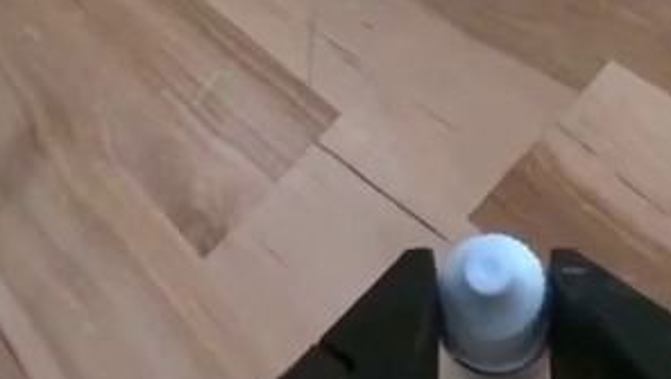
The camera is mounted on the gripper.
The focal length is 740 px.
The range from the camera to the white-capped bottle near (493,298) is 92 millimeters.
In this image, the depth of the point at (669,178) is roughly 129 millimeters.
By my estimate, the point at (338,121) is 164 millimeters from the camera.
